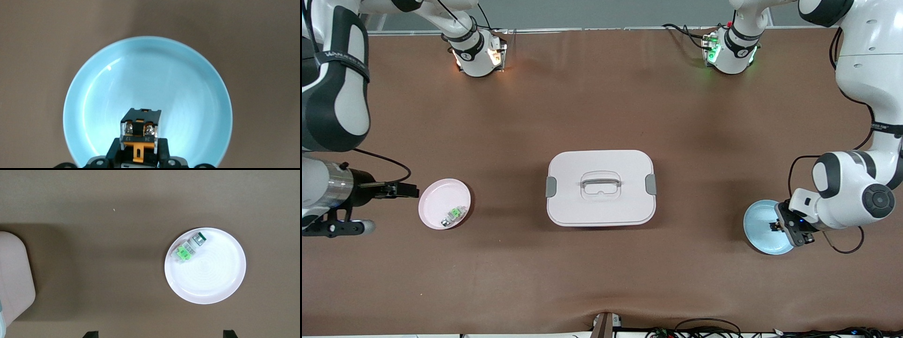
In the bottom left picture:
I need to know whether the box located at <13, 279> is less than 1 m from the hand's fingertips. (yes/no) yes
